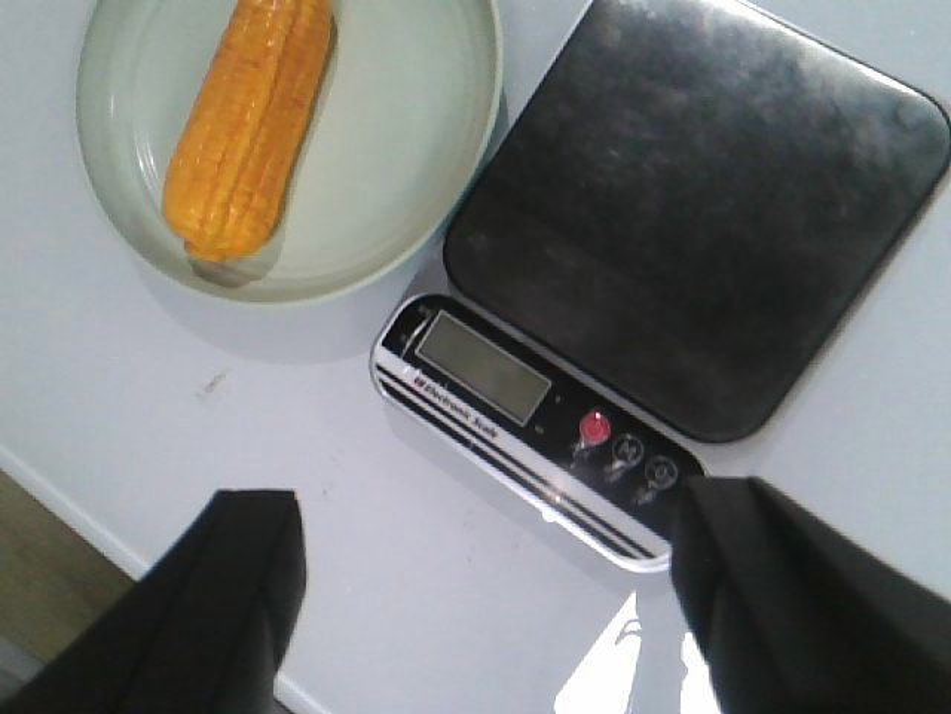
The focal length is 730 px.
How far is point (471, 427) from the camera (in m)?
0.292
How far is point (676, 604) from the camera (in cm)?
29.3
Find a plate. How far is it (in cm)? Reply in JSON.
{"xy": [407, 103], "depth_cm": 32.2}
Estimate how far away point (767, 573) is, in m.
0.089
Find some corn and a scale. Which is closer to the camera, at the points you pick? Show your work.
Corn: pixel (239, 145), depth ≈ 29.6 cm
Scale: pixel (699, 194), depth ≈ 26.3 cm
Compare the depths: 26.3 < 29.6
Closer to the camera: scale
